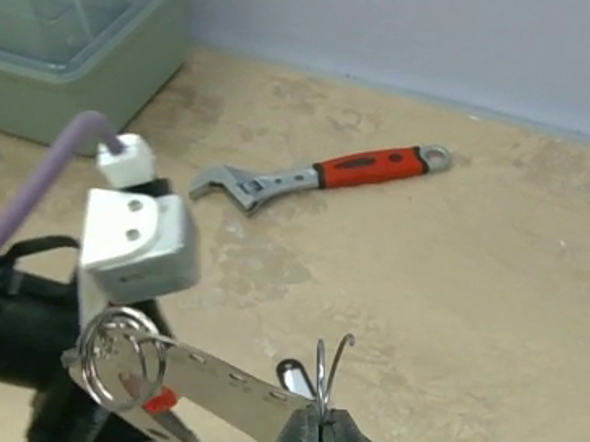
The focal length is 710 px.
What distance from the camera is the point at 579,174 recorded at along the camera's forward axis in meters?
0.689

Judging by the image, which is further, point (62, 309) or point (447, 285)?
point (447, 285)

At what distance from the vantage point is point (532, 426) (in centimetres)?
51.0

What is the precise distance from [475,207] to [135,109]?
363mm

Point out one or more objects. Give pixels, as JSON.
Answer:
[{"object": "small split ring", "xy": [119, 356]}, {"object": "keyring", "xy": [324, 368]}, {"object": "red tag", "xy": [160, 402]}]

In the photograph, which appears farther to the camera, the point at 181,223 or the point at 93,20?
the point at 93,20

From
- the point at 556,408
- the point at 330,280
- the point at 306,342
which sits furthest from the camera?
the point at 330,280

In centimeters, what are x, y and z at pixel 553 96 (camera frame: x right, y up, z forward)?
(27.3, 13.0, 73.9)

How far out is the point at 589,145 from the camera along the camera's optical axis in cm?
71.6

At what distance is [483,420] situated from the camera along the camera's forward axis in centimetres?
51.6

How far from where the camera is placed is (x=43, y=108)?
2.231 feet

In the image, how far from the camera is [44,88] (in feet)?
2.130

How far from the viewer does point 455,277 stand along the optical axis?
0.608m

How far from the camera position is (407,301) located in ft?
1.947

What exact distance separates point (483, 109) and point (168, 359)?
0.546 metres

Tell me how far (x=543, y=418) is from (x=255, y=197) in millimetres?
319

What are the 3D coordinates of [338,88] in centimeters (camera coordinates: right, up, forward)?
(5.0, 14.4, 79.0)

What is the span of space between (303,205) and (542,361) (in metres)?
0.259
